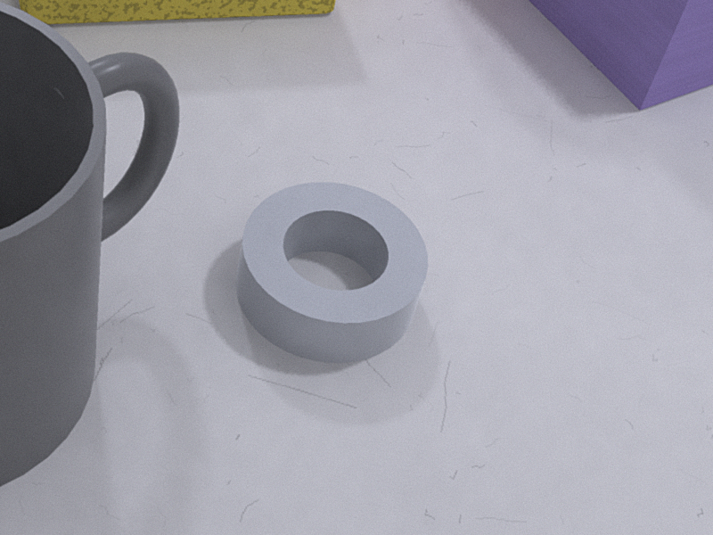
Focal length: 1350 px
What's the z-distance of the mug located at (67, 226) from the camera?
Approx. 30.1 centimetres.

Please report the distance between the lens and the spot at pixel (441, 366).
Approx. 40.5 centimetres.

Distance from camera: which is greater, the spot at pixel (7, 422) or the spot at pixel (105, 241)?
The spot at pixel (105, 241).

Quick check: how far is the spot at pixel (15, 179) from the spot at pixel (7, 422)?
Approx. 7.5 centimetres.

What's the camera depth reading for the spot at pixel (69, 111)?
Approx. 33.8 centimetres.

I need to know if the spot at pixel (137, 172) is closer than 90 centimetres to the camera.
Yes.

